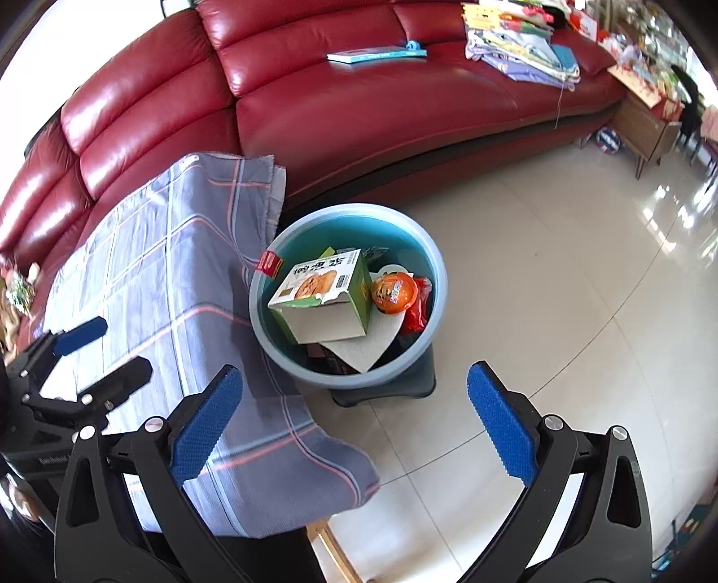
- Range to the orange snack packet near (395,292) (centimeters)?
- 30.2 centimeters.
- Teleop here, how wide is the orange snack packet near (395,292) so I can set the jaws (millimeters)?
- 55 millimeters.
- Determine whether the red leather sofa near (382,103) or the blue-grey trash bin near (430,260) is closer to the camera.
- The blue-grey trash bin.
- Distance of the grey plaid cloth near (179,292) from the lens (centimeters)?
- 28.1 centimeters.
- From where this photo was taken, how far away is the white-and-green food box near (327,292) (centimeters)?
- 27.1 centimeters.
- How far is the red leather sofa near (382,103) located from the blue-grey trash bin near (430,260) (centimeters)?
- 43.9 centimeters.
